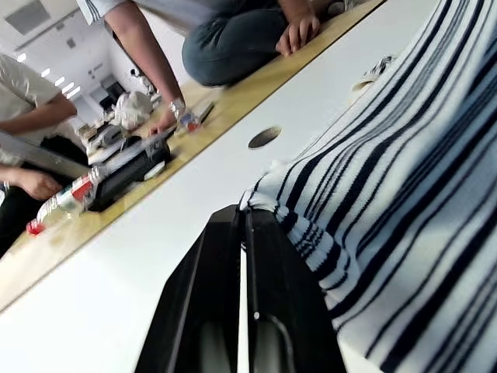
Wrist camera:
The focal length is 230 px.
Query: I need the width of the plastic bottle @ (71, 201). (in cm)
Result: I'd say 7.0 cm.
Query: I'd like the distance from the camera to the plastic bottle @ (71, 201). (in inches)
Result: Approximately 20.4 in.
